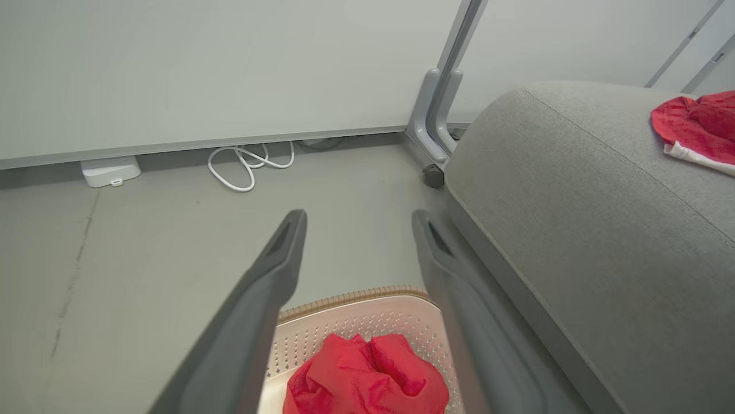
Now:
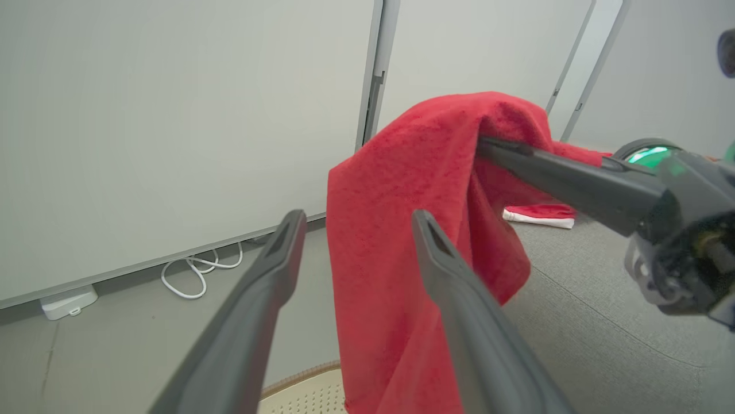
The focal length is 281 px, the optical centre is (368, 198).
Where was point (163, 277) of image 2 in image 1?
[210, 164]
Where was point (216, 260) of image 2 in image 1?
[266, 156]
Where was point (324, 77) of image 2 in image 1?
out of view
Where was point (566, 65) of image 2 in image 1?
[717, 0]
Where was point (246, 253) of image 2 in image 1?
[297, 156]
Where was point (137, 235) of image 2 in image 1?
[184, 108]
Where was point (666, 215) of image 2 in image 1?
out of view
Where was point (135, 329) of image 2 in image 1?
[178, 212]
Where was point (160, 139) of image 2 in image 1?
out of view
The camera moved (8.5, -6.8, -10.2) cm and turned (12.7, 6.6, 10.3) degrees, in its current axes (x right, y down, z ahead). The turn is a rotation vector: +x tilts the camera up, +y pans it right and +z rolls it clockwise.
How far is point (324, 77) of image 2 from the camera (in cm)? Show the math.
Same point in image 1: out of view, so can't triangulate
Depth by eye: about 66.8 cm
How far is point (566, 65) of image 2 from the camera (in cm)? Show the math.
Same point in image 1: (717, 0)
Lens distortion: too large to triangulate
Depth by eye: about 127.0 cm
